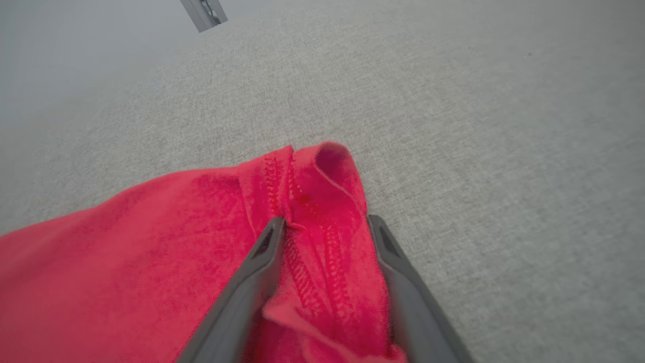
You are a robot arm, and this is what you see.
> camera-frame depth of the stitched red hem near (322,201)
9.6 centimeters
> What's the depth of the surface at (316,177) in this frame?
9.3 centimeters
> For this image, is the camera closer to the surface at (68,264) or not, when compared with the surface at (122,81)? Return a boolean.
true
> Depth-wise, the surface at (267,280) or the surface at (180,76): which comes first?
the surface at (267,280)
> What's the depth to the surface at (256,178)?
10.4 centimeters
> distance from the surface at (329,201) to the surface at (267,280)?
3.6 centimeters
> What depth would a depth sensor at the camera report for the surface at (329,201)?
9.6 centimeters
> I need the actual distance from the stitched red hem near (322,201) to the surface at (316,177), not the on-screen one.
1.0 centimeters
